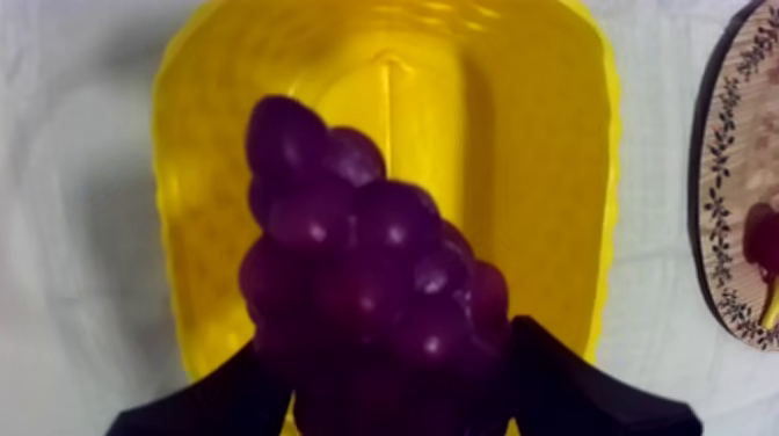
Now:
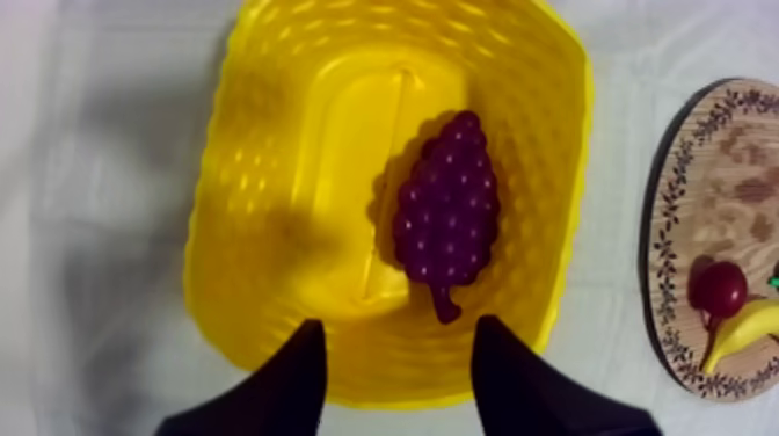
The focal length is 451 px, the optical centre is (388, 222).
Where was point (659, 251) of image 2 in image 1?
[710, 211]
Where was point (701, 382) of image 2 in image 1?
[761, 335]
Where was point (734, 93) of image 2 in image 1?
[776, 10]
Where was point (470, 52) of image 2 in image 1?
[457, 27]
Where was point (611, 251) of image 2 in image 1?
[657, 217]
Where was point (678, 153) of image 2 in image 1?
[723, 96]
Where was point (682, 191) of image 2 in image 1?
[731, 139]
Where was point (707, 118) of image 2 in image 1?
[752, 47]
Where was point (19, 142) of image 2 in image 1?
[13, 223]
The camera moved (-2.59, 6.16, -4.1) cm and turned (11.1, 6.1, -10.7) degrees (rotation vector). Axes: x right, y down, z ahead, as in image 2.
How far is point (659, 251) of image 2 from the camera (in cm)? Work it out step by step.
In image 1: (710, 211)
Lens distortion: too large to triangulate
Depth ≈ 32.2 cm
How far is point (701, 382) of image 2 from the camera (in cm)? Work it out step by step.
In image 1: (761, 335)
Lens distortion: too large to triangulate
Depth ≈ 32.7 cm
